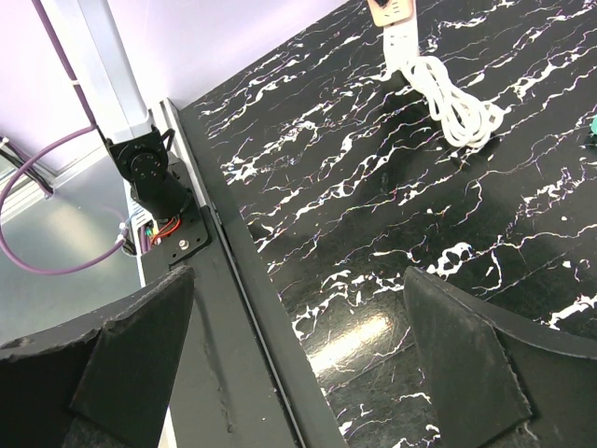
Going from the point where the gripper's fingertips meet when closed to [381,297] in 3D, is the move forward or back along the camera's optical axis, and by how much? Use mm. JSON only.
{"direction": "forward", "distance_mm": 230}

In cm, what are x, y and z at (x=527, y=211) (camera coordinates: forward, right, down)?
(36.9, 22.9, -1.7)

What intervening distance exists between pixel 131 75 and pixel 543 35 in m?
0.522

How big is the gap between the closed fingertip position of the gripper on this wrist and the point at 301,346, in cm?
25.8

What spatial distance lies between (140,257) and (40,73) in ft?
1.304

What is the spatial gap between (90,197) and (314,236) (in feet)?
1.528

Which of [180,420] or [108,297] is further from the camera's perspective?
[108,297]

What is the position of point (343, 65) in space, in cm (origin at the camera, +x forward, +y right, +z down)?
(59.4, 6.8, -26.5)

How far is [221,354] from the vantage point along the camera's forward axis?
409 millimetres

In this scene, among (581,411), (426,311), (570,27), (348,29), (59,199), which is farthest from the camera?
(59,199)

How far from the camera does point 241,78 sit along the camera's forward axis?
27.03 inches

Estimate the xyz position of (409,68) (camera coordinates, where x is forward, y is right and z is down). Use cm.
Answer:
(50.3, 14.8, -22.1)

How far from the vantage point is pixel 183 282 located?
0.136 metres

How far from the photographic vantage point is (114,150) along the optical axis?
0.430 meters

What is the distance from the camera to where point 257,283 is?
17.64 inches

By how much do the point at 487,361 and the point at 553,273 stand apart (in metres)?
0.313

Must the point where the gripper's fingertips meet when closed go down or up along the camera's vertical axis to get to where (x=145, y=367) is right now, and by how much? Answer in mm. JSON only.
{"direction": "down", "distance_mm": 20}

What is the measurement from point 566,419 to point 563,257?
33.9cm

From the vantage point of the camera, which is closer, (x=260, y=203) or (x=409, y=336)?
(x=409, y=336)

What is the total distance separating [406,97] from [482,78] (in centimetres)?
9.9

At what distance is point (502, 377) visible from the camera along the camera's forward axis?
7.6 centimetres

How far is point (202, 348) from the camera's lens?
421mm

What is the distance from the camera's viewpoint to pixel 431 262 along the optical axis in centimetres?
37.8

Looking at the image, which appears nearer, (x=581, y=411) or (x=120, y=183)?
(x=581, y=411)

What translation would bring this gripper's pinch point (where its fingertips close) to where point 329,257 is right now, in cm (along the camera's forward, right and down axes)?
(27.6, 3.4, 1.4)

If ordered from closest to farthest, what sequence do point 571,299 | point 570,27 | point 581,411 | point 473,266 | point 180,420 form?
1. point 581,411
2. point 571,299
3. point 473,266
4. point 180,420
5. point 570,27

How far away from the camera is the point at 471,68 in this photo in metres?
0.493
